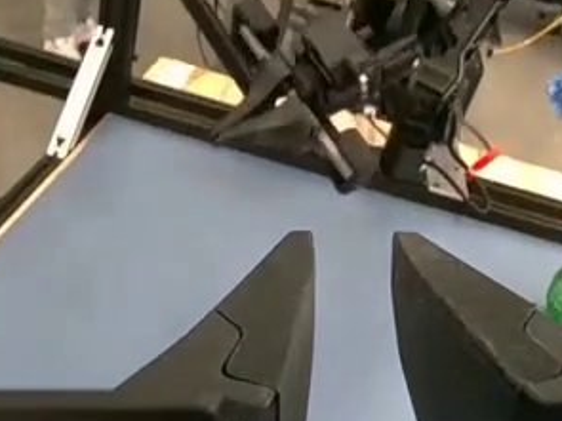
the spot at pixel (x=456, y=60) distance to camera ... 24.6 inches
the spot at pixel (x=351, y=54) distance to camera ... 18.7 inches
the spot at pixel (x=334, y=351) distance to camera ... 20.9 inches
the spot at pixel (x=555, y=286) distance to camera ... 22.9 inches
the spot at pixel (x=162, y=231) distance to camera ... 23.9 inches
